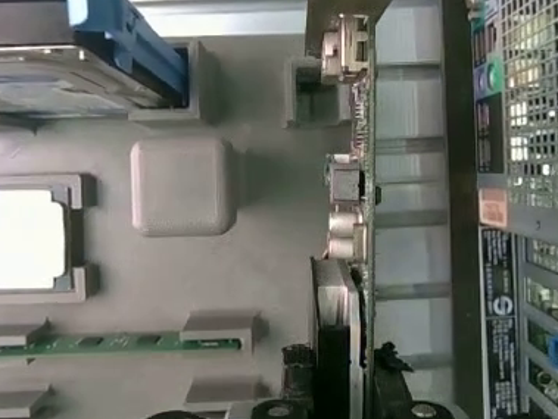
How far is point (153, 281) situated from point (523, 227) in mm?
188

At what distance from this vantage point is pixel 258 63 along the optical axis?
12.04 inches

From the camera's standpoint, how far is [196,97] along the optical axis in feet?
0.884

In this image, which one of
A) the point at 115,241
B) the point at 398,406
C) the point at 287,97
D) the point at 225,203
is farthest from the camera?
the point at 115,241

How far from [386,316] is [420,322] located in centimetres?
1.9

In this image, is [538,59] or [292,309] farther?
[292,309]

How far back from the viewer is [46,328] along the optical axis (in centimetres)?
31.4

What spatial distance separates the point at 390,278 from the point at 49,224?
180mm

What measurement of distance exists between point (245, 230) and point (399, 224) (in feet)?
0.275

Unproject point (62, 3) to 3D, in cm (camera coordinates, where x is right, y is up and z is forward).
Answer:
(-5.8, 5.6, 15.7)

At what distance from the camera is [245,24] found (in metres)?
0.310

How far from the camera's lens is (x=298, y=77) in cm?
27.0

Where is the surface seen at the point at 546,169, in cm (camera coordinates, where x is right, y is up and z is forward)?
(10.1, 1.5, 21.1)

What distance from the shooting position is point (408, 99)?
1.014 feet

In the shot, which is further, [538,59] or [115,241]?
[115,241]

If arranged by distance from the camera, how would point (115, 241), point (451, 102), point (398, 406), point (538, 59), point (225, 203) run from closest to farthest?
point (398, 406) → point (225, 203) → point (538, 59) → point (451, 102) → point (115, 241)

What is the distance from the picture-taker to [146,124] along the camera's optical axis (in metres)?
0.295

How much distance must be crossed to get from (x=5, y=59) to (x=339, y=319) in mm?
116

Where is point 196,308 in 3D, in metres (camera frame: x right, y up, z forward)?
(-0.044, -0.052, 0.315)

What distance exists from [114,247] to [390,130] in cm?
16.1

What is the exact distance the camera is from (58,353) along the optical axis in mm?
290

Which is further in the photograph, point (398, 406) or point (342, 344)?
point (342, 344)

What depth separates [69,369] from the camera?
31.7 cm
